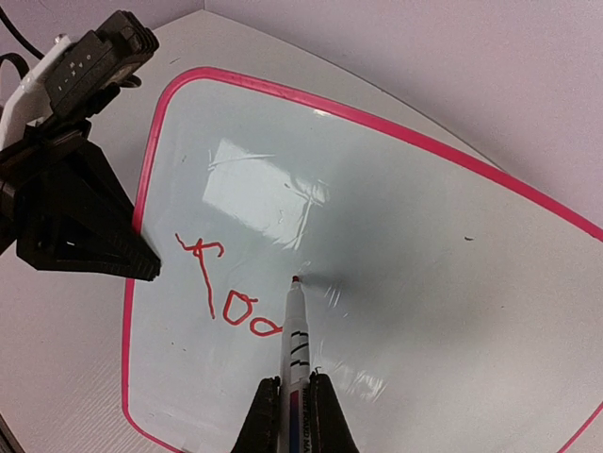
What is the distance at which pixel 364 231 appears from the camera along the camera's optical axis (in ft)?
0.52

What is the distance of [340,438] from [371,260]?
0.348ft

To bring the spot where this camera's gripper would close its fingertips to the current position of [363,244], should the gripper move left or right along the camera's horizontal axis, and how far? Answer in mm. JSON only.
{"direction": "right", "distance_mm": 35}

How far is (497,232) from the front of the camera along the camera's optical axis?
146 mm

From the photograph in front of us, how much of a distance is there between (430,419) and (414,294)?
0.306ft

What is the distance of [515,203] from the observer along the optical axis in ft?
0.46

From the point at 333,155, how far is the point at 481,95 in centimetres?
44.7

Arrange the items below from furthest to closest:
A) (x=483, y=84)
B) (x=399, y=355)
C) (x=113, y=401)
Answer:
(x=483, y=84) → (x=113, y=401) → (x=399, y=355)

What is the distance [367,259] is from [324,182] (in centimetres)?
4.4

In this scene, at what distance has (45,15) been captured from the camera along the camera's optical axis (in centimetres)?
36.7

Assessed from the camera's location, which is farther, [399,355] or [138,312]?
[138,312]

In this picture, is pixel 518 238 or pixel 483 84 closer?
pixel 518 238

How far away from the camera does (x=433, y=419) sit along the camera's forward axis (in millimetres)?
171

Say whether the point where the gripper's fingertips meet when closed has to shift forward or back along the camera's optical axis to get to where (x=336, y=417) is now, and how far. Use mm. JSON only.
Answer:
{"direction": "back", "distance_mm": 23}

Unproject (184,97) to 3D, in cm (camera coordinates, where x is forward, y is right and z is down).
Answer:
(15.9, -6.0, -6.9)

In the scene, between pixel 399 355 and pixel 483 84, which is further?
pixel 483 84

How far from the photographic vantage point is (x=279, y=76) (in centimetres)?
50.9

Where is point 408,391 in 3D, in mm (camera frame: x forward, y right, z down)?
(170, 68, 100)

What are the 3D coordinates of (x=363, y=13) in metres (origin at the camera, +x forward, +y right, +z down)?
(0.471, 0.118, -0.364)

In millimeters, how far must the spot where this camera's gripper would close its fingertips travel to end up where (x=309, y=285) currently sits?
78

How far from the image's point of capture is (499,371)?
0.16 metres

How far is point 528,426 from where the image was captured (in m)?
0.16

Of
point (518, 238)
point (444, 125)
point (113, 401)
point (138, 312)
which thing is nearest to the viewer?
point (518, 238)

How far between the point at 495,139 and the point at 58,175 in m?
0.60

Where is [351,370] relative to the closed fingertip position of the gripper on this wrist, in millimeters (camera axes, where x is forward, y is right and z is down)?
(80, 34, 32)

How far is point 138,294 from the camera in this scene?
0.19m

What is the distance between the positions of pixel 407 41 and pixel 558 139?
30.1 centimetres
